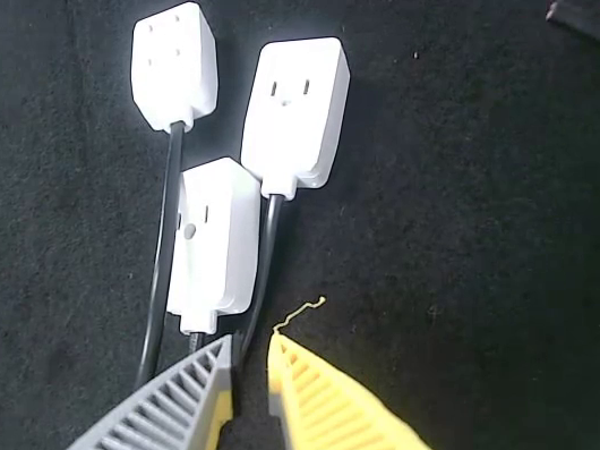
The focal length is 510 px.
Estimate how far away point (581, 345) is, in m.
0.139
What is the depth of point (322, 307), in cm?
16.4
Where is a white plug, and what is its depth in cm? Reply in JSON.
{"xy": [174, 79], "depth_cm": 18.7}
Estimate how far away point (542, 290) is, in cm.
14.6
